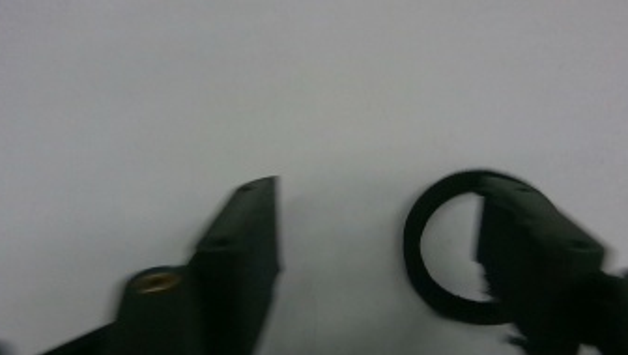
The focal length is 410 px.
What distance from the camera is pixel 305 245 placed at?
13.1 centimetres

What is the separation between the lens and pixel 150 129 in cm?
16.3

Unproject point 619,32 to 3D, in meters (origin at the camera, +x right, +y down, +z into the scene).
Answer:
(0.135, -0.064, 0.171)

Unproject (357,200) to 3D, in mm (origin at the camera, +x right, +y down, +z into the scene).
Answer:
(15, 8, 137)

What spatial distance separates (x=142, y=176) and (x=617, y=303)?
0.474ft

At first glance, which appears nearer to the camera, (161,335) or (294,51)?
(161,335)

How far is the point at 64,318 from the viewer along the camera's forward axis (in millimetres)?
130

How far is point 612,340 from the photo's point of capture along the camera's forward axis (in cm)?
5.8

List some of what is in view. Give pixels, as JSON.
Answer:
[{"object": "ring", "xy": [447, 251]}]

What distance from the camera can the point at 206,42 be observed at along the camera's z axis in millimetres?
188

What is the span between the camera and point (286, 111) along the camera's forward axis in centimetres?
16.2

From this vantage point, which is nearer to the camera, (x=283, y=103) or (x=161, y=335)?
(x=161, y=335)

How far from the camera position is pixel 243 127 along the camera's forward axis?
0.522ft

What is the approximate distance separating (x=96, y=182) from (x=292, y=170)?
0.236 feet

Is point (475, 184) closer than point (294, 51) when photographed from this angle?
Yes

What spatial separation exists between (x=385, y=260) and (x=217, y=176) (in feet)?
0.218

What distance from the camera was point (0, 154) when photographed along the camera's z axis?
165mm

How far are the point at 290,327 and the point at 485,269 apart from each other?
0.191 feet
